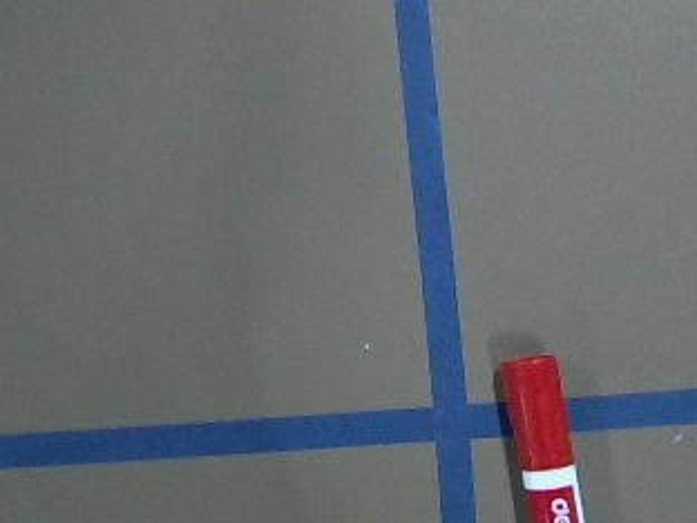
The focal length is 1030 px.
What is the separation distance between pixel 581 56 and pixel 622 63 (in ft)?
0.039

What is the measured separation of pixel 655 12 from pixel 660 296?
8.4cm

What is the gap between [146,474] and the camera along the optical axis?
304 mm

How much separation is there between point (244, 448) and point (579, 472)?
0.097 m

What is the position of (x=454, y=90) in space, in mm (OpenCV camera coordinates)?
(32, -51, 304)

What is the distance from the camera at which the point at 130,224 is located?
309mm

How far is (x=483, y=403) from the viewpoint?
299 millimetres

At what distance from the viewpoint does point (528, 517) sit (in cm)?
29.7

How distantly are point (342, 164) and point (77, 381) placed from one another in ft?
0.333

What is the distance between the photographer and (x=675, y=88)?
30.0 centimetres

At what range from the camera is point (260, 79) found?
1.011ft

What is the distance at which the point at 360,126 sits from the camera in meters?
0.305

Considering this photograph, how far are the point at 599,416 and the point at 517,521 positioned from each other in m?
0.039

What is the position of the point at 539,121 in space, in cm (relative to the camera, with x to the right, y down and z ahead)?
(5.6, -4.1, 30.2)

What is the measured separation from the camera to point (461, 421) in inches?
11.79

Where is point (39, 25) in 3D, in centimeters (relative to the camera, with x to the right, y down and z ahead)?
(-9.4, -7.1, 31.4)

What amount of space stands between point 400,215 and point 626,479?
100 mm

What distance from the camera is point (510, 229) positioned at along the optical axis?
30.1 centimetres
